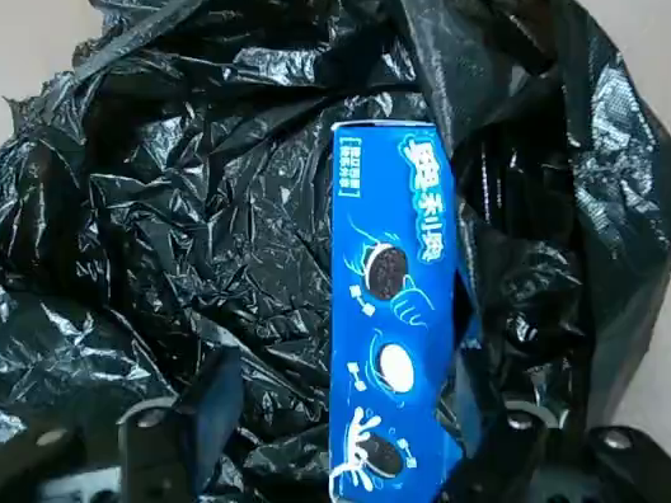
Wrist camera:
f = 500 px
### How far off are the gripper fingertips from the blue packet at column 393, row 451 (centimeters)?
8.1 cm

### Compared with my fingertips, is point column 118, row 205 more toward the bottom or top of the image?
top

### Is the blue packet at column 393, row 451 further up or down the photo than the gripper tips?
down

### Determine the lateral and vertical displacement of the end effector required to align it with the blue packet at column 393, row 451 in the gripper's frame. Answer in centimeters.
1.4 cm to the right, 6.3 cm down

